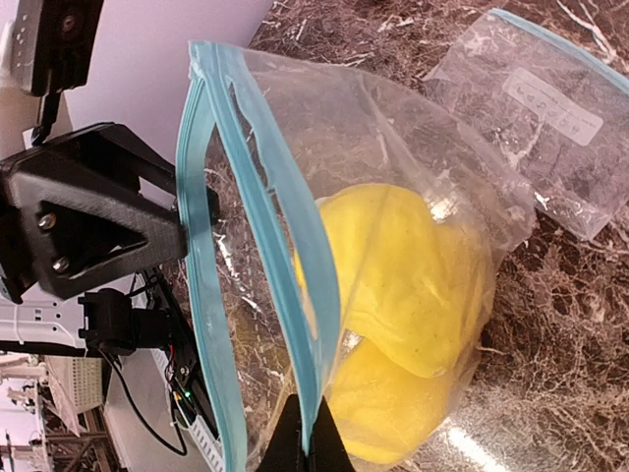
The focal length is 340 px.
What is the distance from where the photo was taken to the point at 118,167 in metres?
0.15

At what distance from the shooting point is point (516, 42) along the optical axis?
21.5 cm

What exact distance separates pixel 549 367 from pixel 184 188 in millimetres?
241

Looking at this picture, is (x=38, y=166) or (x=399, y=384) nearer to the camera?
(x=38, y=166)

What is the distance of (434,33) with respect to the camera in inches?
10.70

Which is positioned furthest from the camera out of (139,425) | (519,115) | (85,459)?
(85,459)

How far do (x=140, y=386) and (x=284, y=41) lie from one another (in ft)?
2.18

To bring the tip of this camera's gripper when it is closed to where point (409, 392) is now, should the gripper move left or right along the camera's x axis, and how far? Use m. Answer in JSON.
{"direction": "right", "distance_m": 0.052}

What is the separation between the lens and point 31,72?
0.09 metres

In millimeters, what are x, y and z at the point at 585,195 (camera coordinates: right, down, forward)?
(190, -28, 173)

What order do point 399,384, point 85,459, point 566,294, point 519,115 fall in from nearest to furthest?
point 399,384
point 566,294
point 519,115
point 85,459

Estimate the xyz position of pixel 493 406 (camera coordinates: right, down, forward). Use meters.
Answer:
(0.133, 0.119, 0.191)

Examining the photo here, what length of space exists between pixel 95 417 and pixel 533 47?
4.32 metres

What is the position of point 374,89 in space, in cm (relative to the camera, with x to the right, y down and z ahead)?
(6.7, -14.1, 29.8)

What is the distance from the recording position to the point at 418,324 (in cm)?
14.4

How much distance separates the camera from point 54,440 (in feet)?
7.46

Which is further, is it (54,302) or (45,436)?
(45,436)

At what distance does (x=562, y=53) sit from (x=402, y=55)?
157mm

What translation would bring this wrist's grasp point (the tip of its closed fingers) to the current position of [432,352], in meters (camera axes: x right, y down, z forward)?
(0.060, 0.003, 0.052)

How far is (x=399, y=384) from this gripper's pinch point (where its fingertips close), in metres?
0.08

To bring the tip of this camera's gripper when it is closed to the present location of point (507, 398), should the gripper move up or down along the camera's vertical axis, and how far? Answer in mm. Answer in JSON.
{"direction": "down", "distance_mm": 60}

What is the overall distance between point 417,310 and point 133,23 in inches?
22.52

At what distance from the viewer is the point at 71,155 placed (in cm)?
12.9

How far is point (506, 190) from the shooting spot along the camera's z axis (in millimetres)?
214

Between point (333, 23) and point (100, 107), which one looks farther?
point (100, 107)

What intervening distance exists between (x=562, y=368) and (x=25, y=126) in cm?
33.9

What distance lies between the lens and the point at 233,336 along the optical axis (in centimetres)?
39.2
